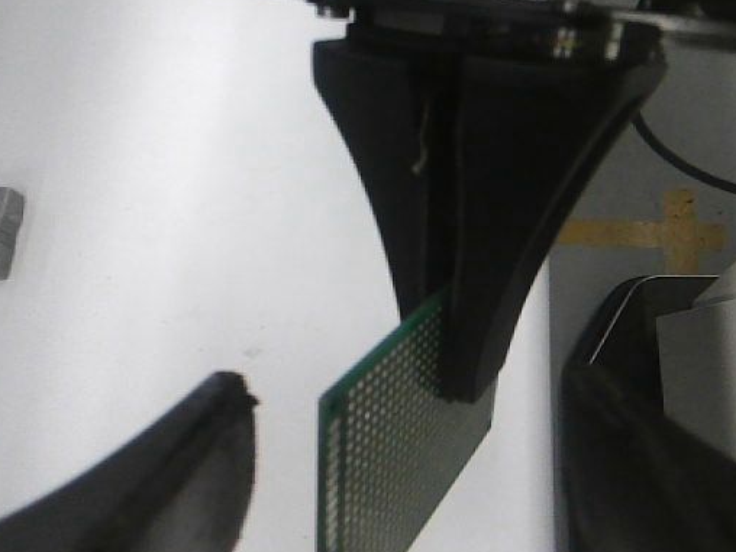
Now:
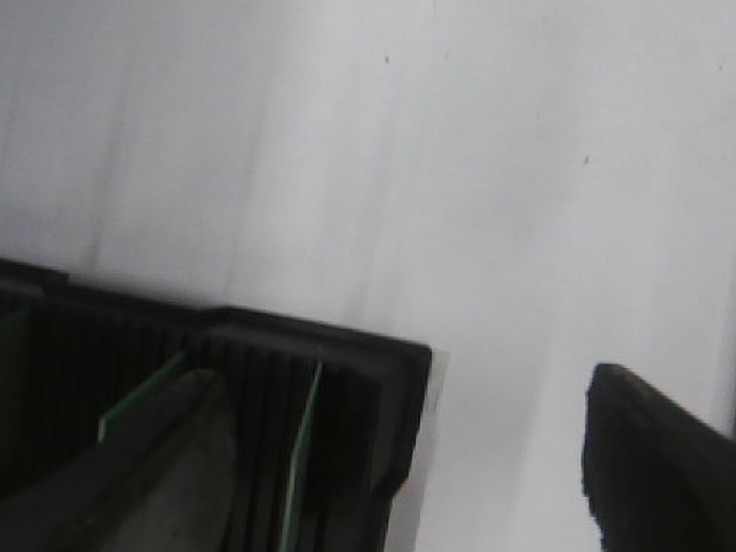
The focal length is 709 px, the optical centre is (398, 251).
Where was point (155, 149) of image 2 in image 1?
out of view
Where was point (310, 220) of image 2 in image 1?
out of view
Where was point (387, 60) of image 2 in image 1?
out of view
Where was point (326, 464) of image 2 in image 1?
out of view
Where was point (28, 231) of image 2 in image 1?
out of view
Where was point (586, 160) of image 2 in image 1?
out of view
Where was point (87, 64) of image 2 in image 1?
out of view
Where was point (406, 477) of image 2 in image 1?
out of view
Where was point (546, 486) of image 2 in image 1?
out of view
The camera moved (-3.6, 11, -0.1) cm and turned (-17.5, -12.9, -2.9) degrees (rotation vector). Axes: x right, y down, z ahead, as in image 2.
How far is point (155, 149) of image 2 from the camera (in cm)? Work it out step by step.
Same point in image 1: out of view, so can't triangulate
Depth by eye ≈ 32.3 cm
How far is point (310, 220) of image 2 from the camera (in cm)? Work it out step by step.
Same point in image 1: out of view, so can't triangulate
Depth by eye ≈ 29.8 cm
